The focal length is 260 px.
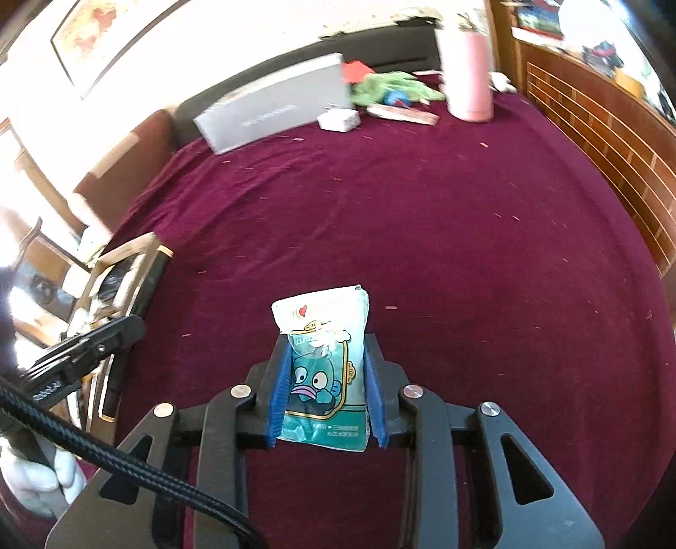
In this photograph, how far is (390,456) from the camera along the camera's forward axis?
0.398ft

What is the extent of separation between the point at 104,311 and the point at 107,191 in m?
1.280

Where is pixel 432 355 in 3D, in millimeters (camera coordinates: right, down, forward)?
(68, 49, 149)

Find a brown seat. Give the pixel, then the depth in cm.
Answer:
[122, 161], 105.6 cm

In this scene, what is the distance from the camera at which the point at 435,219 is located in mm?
207

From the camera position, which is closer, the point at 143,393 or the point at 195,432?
the point at 195,432

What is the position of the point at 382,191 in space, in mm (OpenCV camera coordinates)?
(58, -86, 248)

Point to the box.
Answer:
[126,254]

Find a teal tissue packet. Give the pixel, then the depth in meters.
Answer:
(323, 359), 0.104 meters

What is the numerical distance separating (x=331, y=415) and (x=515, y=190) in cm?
25.4

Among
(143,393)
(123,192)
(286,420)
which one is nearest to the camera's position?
(286,420)

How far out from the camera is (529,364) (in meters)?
0.120

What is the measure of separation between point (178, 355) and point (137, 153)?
1617 millimetres

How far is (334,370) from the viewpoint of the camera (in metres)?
0.102

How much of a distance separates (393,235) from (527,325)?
0.131m

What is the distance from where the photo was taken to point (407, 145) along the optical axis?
0.285m

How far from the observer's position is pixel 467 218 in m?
0.197

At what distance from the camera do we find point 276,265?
0.235 m

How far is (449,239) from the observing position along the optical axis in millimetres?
192

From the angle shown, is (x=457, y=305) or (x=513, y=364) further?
(x=457, y=305)
